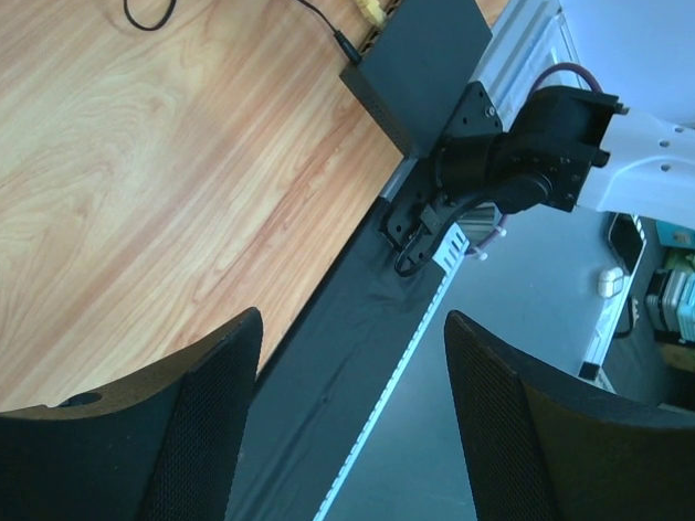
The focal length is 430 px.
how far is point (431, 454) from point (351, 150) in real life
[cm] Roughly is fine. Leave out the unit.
33
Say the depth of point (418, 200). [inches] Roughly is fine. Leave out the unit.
16
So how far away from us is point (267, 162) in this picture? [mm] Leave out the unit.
312
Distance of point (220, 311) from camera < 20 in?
Yes.
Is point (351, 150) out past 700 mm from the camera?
No.
